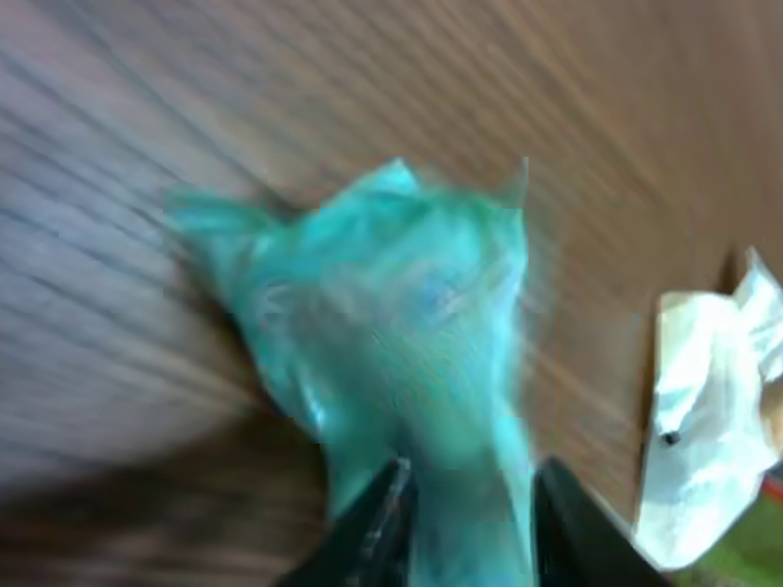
the teal packet separation from fingertips (inches):
1.9
